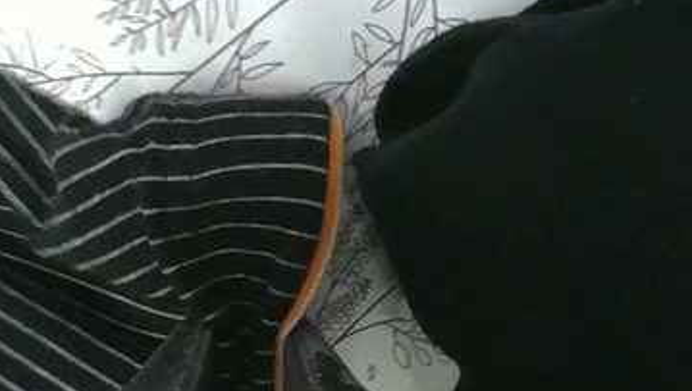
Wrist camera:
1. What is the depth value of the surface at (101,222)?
The camera is 0.160 metres from the surface at (101,222).
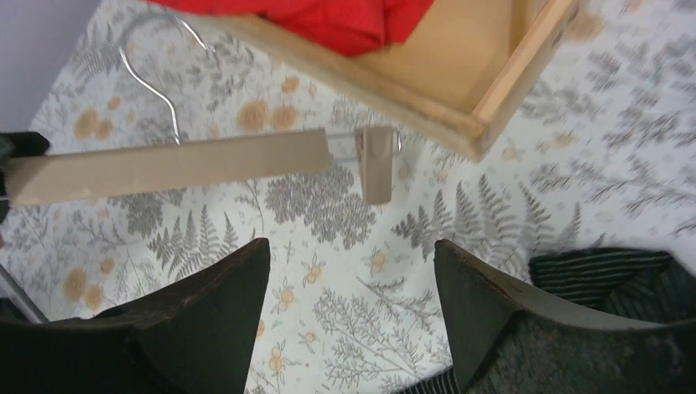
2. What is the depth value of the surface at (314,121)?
The camera is 0.377 metres from the surface at (314,121).
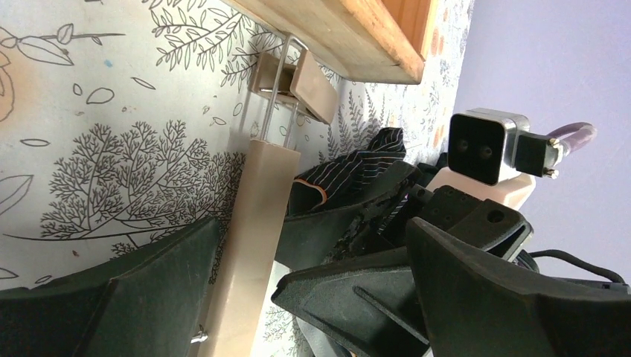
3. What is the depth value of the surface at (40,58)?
The camera is 0.086 metres from the surface at (40,58).
